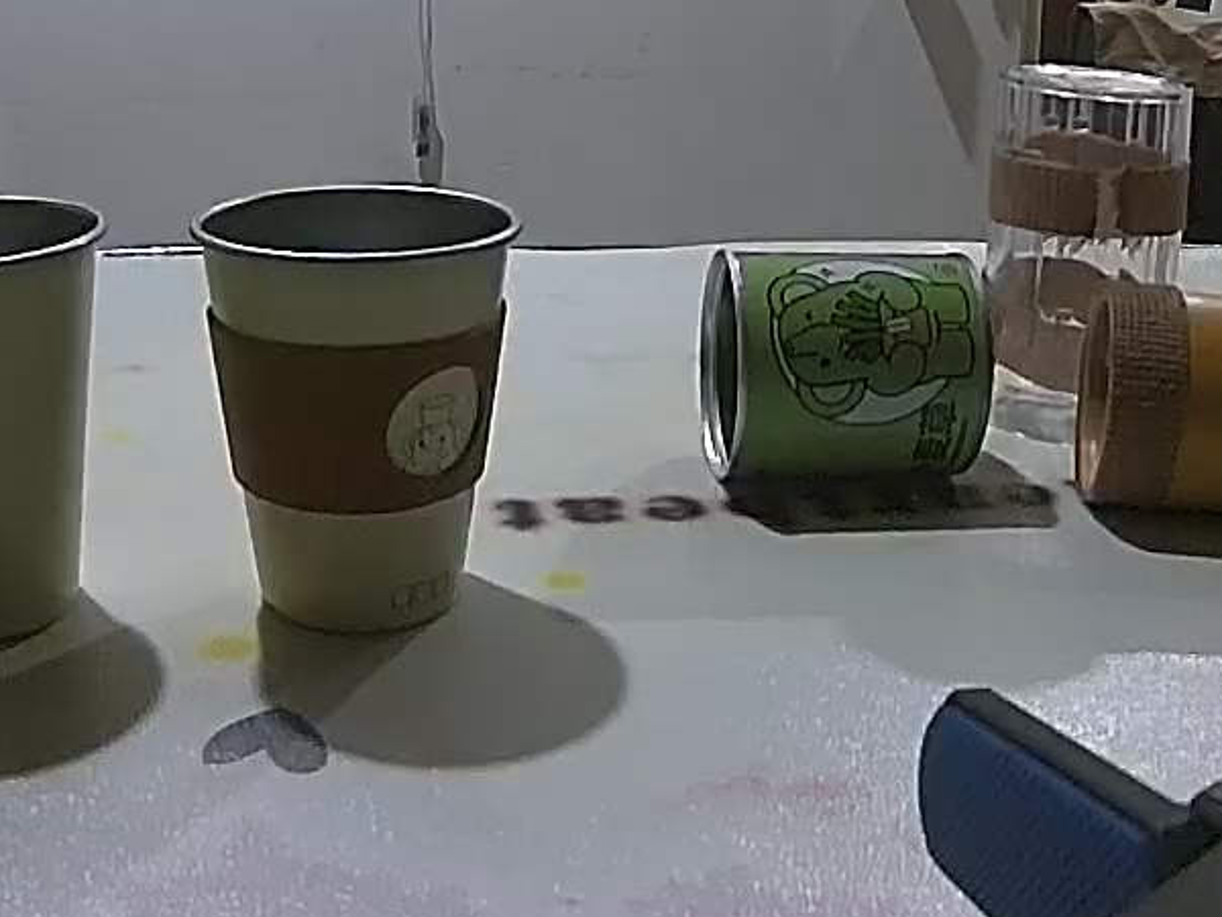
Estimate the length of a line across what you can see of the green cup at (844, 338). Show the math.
True size ~ 7.1 cm
Opposite edges: (841, 254), (850, 484)
Size in the image = sqrt((850 - 841)**2 + (484 - 254)**2) = 230 px
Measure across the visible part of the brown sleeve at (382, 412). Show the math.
True size ~ 6.6 cm
Opposite edges: (223, 412), (489, 412)
Size in the image = 489 - 223 = 266 px
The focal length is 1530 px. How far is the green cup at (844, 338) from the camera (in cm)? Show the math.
Depth = focal length * true size / size in the image = 1530 * 7.1 / 230 = 47.2 cm
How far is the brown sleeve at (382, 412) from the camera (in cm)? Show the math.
Depth = focal length * true size / size in the image = 1530 * 6.6 / 266 = 38.0 cm
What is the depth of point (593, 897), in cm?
28.0
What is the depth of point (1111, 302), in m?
0.439
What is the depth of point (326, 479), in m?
0.369
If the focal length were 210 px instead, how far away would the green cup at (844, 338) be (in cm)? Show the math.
Depth = focal length * true size / size in the image = 210 * 7.1 / 230 = 6.5 cm
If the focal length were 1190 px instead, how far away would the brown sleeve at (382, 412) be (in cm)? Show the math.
Depth = focal length * true size / size in the image = 1190 * 6.6 / 266 = 29.5 cm
